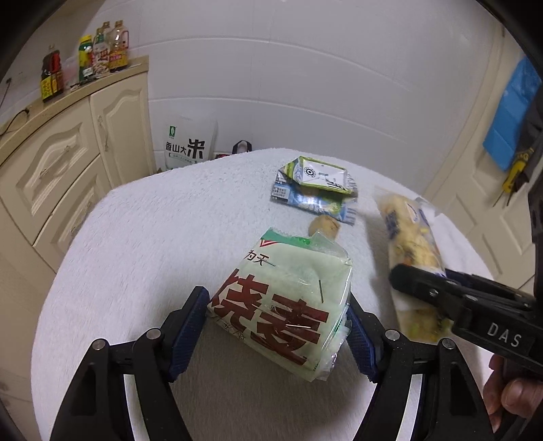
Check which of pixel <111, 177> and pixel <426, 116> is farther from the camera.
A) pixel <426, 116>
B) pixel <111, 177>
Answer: A
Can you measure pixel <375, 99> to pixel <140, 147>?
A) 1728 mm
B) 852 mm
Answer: B
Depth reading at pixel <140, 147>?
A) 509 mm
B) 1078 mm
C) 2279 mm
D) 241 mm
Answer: A
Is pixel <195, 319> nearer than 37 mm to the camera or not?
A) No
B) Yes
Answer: A
